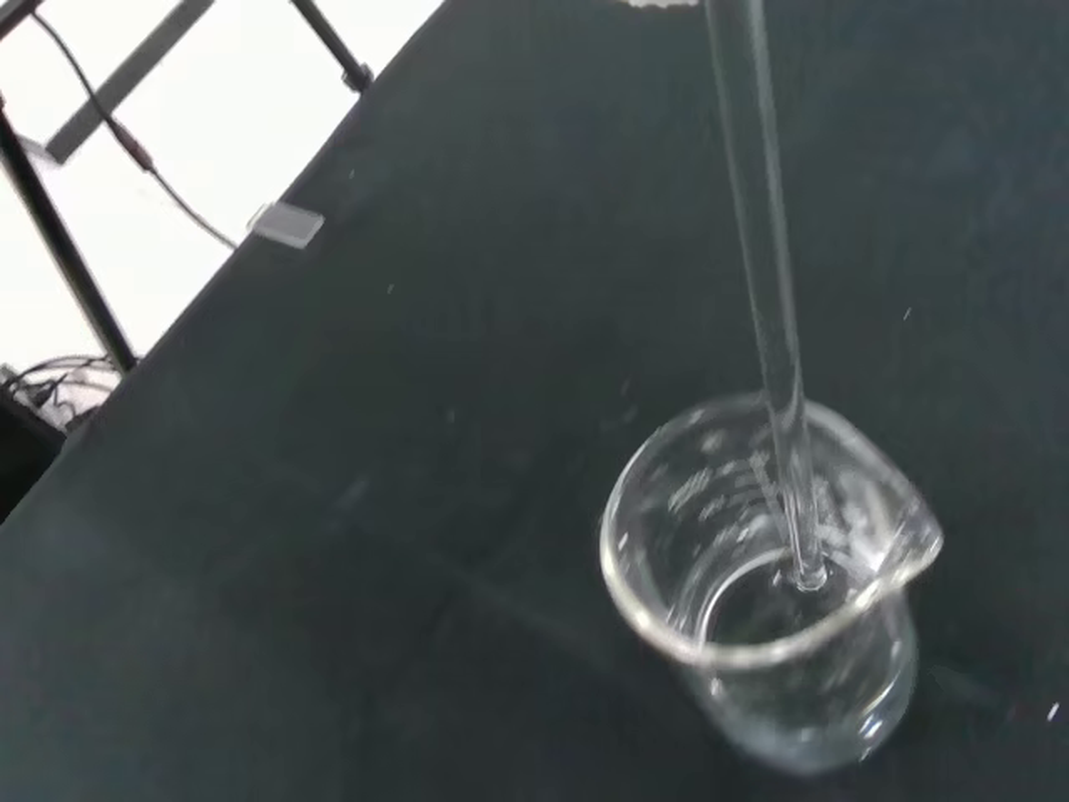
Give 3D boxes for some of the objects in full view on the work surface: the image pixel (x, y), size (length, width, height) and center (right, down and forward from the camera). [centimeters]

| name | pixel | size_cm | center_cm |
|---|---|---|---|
| clear glass beaker | [697, 557] | [6.8, 6.7, 9.8] | [6.6, 5.5, 27.8] |

